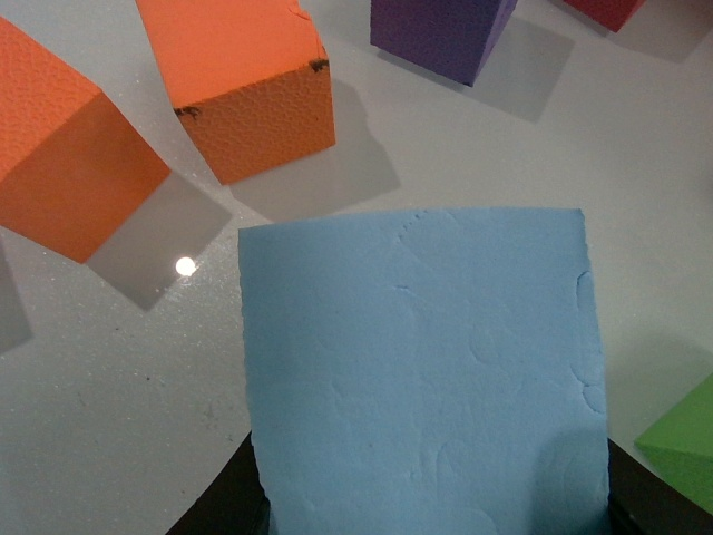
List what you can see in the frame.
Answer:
A light blue block between dark gripper fingers, two orange blocks, and parts of a purple, a red and a green block on a pale surface.
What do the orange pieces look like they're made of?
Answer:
They look like they're made of foam with a textured surface.
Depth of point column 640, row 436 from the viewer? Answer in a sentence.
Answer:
I'd estimate 18.4 centimeters.
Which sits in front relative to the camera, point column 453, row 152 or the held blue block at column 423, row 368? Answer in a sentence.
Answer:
The held blue block at column 423, row 368 is closest.
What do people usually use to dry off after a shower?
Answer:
A towel
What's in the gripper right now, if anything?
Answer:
It's holding a light blue foam-like block.
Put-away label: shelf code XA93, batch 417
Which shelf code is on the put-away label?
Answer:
XA93
